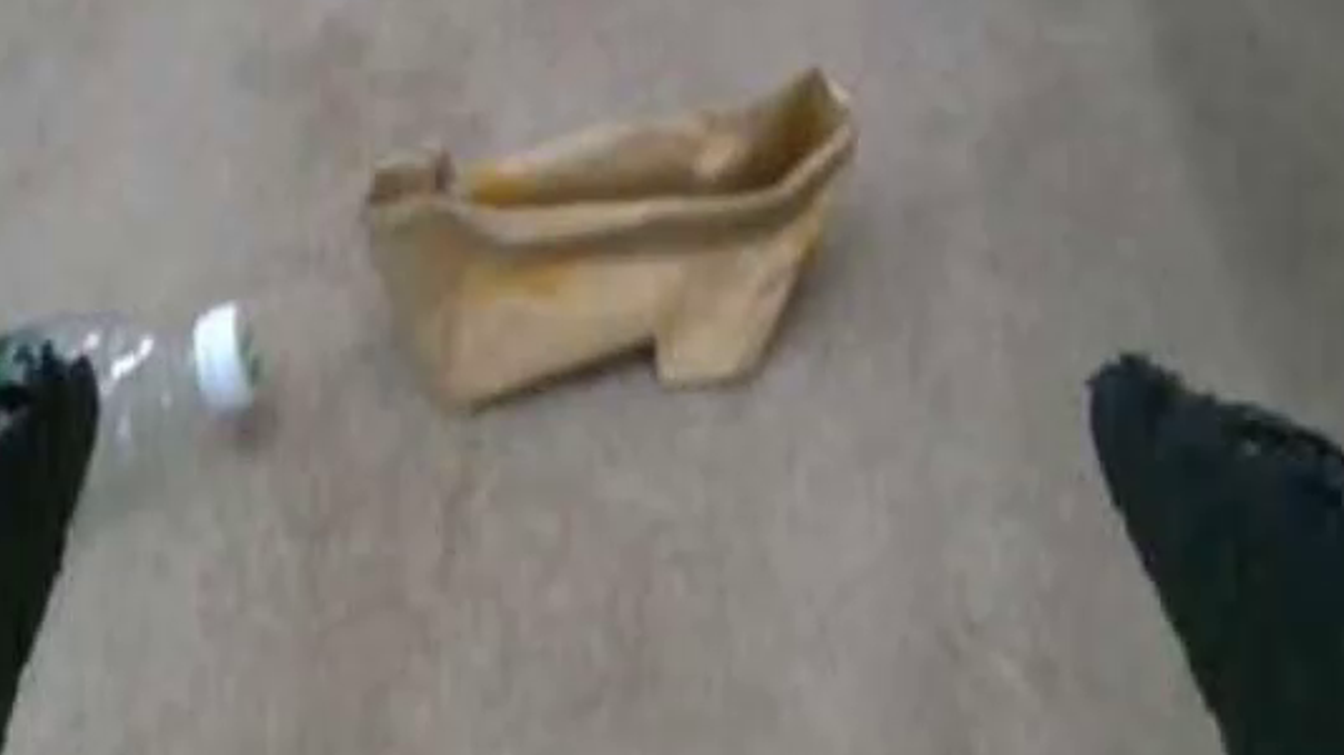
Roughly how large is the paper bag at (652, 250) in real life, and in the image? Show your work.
Real span ≈ 17.1 cm
Opposite edges: (391, 309), (828, 212)
Span in pixels = √((828 − 391)² + (309 − 212)²) = 448 px
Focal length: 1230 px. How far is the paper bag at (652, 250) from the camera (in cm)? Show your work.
Depth = focal length × real span ÷ span in pixels = 1230 × 17.1 ÷ 448 = 46.9 cm
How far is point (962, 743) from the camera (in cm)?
37.1
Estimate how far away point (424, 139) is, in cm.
60.5
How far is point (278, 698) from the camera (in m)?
0.449
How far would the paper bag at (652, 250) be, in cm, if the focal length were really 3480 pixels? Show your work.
Depth = focal length × real span ÷ span in pixels = 3480 × 17.1 ÷ 448 = 132.8 cm
